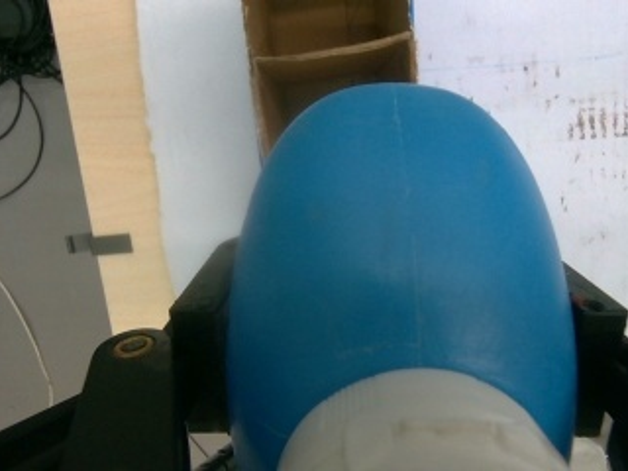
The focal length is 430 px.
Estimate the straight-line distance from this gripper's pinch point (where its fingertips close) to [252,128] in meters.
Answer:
0.355

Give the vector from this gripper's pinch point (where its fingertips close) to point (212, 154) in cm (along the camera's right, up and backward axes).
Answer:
(-11.9, 9.2, -33.3)

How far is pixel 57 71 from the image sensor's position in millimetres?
1080

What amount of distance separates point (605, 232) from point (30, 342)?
1.403m

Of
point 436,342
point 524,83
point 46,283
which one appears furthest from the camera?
point 46,283

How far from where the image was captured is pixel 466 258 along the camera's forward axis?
0.221ft

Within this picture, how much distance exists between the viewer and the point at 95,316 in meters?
1.212

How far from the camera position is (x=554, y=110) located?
1.364 feet

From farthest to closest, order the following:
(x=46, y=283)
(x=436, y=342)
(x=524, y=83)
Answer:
1. (x=46, y=283)
2. (x=524, y=83)
3. (x=436, y=342)

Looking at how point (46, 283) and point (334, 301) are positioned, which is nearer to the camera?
point (334, 301)

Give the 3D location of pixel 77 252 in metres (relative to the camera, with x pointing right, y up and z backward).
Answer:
(-0.271, -0.019, -0.502)

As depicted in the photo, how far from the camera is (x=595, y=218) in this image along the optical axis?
0.438 meters

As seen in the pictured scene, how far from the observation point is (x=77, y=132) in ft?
1.504

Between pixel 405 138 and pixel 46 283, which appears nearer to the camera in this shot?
pixel 405 138

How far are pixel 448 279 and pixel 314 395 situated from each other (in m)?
0.027

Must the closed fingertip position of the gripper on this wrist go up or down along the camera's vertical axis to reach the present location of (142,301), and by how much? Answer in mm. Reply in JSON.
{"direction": "down", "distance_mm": 67}

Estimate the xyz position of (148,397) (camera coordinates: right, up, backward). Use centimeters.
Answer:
(-2.3, -2.3, -6.1)

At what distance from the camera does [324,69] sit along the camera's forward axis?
31.0cm

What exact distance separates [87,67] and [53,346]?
3.467 ft

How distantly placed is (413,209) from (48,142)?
1.280 metres

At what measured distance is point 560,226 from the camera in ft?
1.446

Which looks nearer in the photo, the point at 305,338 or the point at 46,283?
the point at 305,338

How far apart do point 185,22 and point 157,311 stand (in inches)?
12.12

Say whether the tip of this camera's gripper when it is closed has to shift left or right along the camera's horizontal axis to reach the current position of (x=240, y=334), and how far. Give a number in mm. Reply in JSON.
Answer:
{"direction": "left", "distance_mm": 28}

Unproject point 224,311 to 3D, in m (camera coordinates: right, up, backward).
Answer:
(-0.017, -0.014, -0.080)

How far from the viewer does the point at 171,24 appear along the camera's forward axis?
0.423 meters

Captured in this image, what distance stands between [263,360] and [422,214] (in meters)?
0.035
